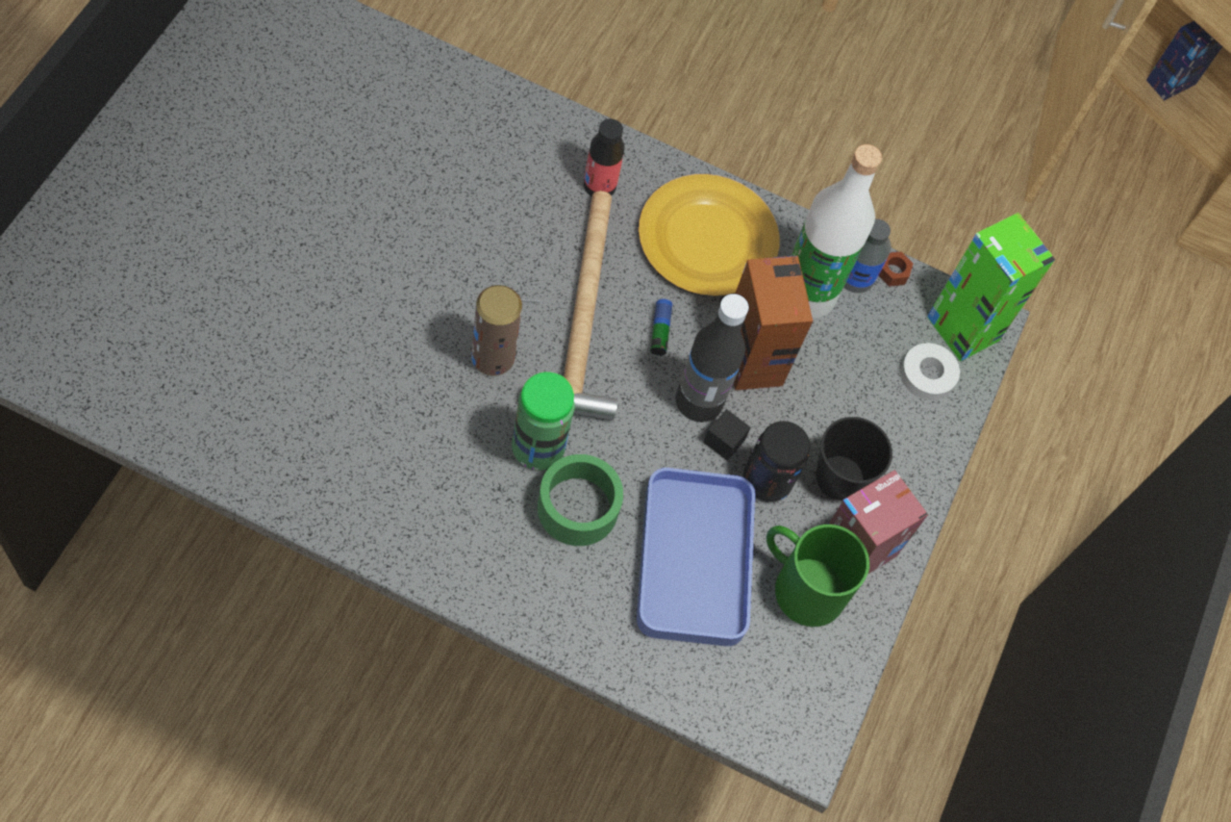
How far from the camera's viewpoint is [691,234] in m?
2.118

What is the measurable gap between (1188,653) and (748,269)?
2.109 feet

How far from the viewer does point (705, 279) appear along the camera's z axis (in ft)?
6.835

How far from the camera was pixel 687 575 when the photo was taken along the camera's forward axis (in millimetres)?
1911

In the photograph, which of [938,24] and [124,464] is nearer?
[124,464]

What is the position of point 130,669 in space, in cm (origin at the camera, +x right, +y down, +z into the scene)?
(-75.9, 40.4, 258.4)

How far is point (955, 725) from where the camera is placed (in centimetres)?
270.7

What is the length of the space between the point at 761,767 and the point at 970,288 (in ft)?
2.058

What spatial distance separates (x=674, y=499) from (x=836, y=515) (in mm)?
198

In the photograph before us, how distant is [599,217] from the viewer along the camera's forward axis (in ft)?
6.849

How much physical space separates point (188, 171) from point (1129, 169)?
1.962 metres

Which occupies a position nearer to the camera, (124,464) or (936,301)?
(124,464)

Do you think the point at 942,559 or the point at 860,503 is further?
the point at 942,559

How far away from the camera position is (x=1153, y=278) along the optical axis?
3151 millimetres

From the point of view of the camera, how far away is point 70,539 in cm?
266.1

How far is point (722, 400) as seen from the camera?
1.968 meters

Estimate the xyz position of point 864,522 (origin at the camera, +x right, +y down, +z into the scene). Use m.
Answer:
(0.275, 0.123, 1.827)
